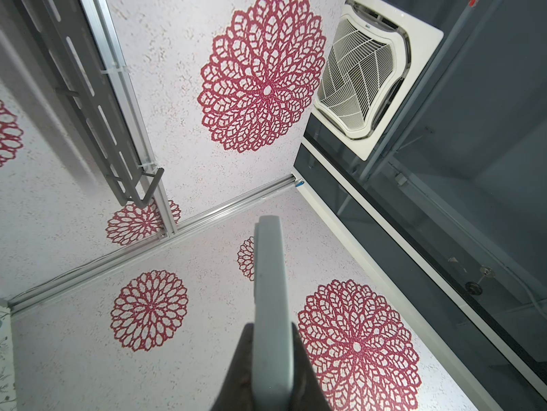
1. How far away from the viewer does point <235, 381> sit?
64 millimetres
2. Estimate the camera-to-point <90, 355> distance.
586 millimetres
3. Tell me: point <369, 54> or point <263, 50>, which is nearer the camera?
Point <263, 50>
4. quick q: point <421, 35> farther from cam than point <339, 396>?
Yep
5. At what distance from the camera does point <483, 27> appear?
1413 millimetres
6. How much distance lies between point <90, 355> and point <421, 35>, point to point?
2028 millimetres
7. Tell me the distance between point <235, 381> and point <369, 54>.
2019 millimetres
